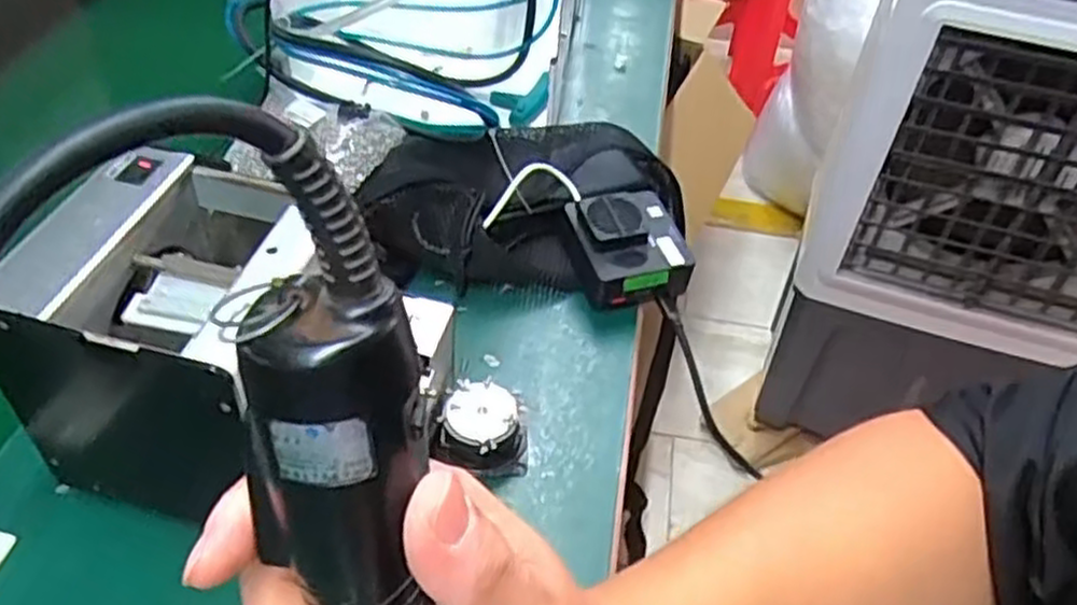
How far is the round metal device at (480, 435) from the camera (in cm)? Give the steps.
Opposite edges: (483, 380), (483, 478)
Real size ≈ 5.6 cm
Apparent size = 478 − 380 = 98 px
Focal length ≈ 830 px
Distance = focal length × real size / apparent size = 830 × 5.6 / 98 = 47.4 cm
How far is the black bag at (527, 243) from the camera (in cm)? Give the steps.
Opposite edges: (365, 223), (682, 199)
Real size ≈ 24.1 cm
Apparent size = √((682 − 365)² + (223 − 199)²) = 318 px
Distance = focal length × real size / apparent size = 830 × 24.1 / 318 = 62.9 cm
